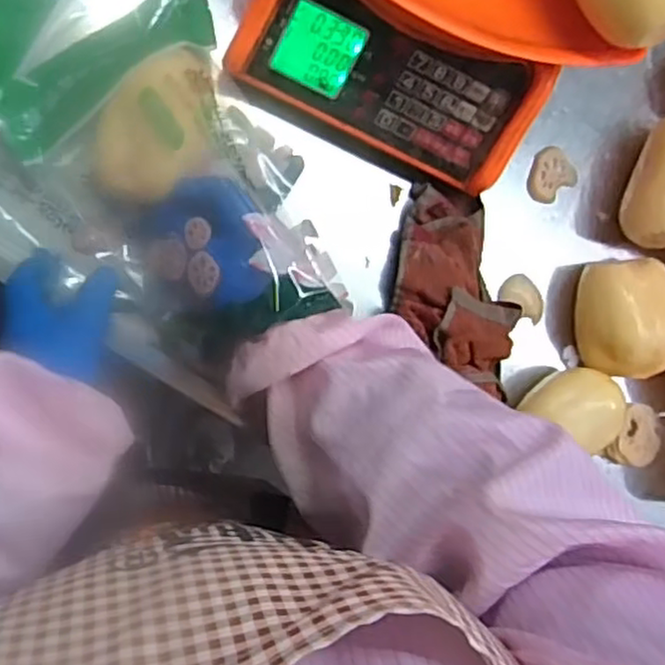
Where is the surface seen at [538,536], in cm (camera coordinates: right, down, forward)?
(9.5, 9.9, 35.3)

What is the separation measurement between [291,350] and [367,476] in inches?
3.60

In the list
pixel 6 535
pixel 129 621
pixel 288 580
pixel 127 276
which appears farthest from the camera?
pixel 127 276

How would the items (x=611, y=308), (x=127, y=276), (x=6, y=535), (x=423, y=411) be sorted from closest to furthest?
(x=6, y=535), (x=423, y=411), (x=127, y=276), (x=611, y=308)

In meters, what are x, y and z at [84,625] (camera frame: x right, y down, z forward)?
(-0.098, 0.115, 0.254)

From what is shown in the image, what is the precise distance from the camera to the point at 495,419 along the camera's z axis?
42.1 cm

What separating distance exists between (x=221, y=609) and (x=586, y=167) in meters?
0.534

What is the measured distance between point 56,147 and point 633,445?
0.544 meters

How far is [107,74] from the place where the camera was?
497mm

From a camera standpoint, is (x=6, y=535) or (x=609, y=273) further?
(x=609, y=273)

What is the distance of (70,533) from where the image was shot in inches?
14.88

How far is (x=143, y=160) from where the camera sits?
48.2 centimetres

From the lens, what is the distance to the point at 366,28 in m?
0.517

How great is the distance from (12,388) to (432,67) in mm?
377

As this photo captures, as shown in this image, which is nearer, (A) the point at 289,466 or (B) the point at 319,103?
(A) the point at 289,466

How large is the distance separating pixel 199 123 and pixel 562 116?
12.78 inches

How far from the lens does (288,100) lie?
0.548 meters

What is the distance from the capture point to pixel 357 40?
1.713ft

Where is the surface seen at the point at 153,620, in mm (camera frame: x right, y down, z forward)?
(-70, 112, 256)

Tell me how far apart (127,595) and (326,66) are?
41.2 cm

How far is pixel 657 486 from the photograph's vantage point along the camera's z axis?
66.5 centimetres

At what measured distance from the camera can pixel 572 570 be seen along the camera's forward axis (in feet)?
1.195

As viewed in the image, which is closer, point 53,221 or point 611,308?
point 53,221
